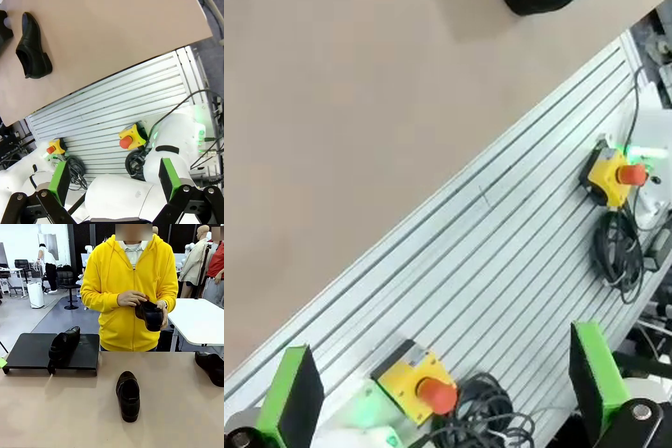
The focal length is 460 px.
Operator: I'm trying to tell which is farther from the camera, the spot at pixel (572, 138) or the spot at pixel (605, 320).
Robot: the spot at pixel (605, 320)
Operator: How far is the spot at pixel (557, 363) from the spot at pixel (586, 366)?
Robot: 752 millimeters
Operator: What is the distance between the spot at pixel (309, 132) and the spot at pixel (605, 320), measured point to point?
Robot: 741 millimeters
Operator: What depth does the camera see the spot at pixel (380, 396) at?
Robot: 584 millimeters
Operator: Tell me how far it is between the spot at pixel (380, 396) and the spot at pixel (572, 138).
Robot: 521 millimeters
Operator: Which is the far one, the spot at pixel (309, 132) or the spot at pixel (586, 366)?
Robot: the spot at pixel (309, 132)
